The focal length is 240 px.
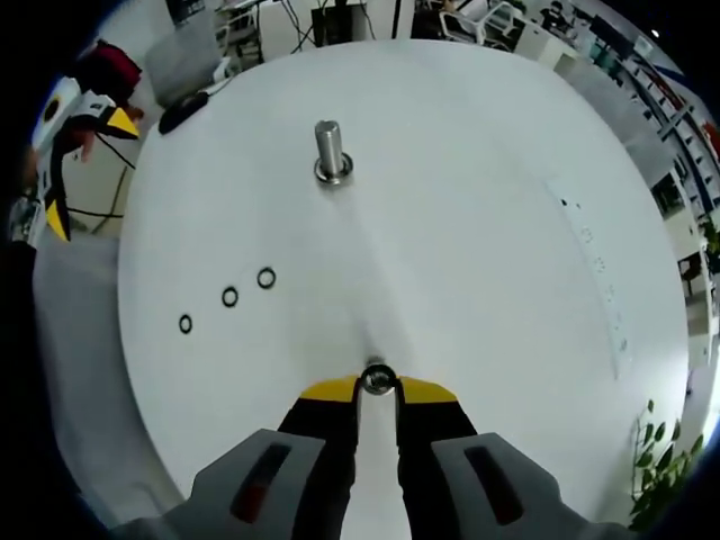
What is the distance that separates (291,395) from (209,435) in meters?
0.106

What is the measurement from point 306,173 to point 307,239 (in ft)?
0.236

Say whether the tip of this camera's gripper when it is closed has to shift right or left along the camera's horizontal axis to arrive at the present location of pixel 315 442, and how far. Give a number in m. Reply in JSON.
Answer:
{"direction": "left", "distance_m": 0.020}

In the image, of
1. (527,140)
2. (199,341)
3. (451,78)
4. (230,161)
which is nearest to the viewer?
(199,341)

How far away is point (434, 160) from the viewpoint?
222 millimetres

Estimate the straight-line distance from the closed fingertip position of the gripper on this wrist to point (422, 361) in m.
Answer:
0.061

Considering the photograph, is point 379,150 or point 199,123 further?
point 199,123

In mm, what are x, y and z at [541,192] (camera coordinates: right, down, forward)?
(207, -99, 219)

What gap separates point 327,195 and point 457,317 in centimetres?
15.6

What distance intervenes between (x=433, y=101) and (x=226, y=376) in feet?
1.293

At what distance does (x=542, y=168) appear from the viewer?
231 millimetres

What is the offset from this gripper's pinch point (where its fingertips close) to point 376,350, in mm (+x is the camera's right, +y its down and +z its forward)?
(2, -5, 49)

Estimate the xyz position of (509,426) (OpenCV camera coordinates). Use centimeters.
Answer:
(12.7, 13.7, 15.6)

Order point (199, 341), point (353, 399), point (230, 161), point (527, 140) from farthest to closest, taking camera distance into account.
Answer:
point (527, 140)
point (230, 161)
point (199, 341)
point (353, 399)

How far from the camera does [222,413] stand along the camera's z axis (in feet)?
0.510

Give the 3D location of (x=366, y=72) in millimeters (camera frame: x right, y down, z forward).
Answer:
(-4, -315, 272)

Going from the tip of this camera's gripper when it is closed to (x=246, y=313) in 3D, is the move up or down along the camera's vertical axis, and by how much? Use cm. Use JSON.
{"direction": "up", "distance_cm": 3.0}

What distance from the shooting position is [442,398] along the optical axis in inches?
3.27

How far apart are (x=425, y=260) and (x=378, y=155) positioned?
0.119 meters

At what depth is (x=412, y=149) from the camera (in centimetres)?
22.6

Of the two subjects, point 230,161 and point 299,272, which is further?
point 230,161

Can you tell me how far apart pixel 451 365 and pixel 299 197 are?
0.646ft

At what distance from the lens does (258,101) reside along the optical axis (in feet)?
0.830

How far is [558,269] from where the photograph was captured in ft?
0.640

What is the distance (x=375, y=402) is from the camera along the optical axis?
0.539 ft

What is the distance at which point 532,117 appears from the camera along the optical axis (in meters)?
0.265

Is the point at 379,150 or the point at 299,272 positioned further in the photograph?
the point at 379,150
